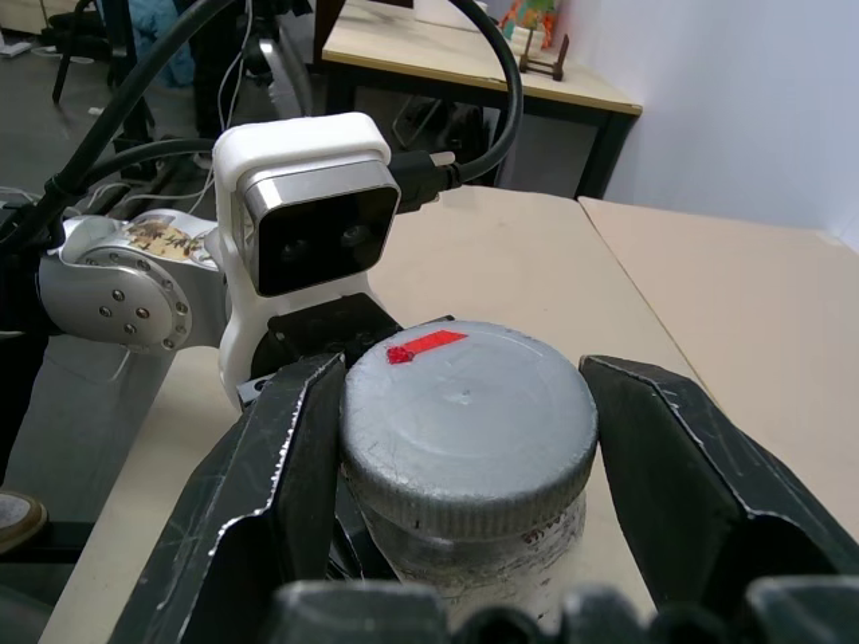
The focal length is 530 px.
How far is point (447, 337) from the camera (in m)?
0.111
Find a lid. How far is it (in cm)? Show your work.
Position in the image: (466, 423)
Opposite edges: (342, 430), (596, 430)
Size in the image = 596 − 342 = 254 px
Physical size ≈ 4.3 cm
Distance = focal length × physical size / size in the image = 530 × 4.3 / 254 = 9.0 cm
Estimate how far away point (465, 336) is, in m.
0.111
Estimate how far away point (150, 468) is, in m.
0.285
